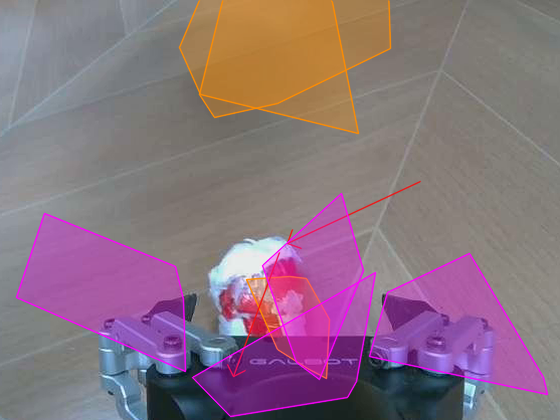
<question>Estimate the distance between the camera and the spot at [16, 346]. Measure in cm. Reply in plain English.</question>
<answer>It's 25.0 centimetres away.</answer>
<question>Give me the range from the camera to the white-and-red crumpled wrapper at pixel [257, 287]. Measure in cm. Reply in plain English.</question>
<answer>The depth is 20.1 centimetres.</answer>
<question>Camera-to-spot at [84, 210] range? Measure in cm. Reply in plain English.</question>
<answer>Somewhere near 32.1 centimetres.</answer>
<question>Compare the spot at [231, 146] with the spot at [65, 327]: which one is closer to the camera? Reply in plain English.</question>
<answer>Should be the spot at [65, 327].</answer>
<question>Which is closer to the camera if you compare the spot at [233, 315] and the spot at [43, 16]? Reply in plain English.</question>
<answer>the spot at [233, 315]</answer>
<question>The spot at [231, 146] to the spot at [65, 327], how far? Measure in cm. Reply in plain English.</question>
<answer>It comes to 18.9 centimetres.</answer>
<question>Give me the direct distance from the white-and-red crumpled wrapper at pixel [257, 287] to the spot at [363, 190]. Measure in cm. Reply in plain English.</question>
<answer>Roughly 13.1 centimetres in a straight line.</answer>
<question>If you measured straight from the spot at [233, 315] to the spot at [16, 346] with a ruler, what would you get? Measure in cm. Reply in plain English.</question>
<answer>approx 16.0 centimetres</answer>
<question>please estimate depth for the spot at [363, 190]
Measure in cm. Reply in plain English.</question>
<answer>Somewhere near 29.4 centimetres.</answer>
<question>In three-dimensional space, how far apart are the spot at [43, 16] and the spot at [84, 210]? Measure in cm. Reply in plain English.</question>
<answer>That's roughly 47.6 centimetres.</answer>
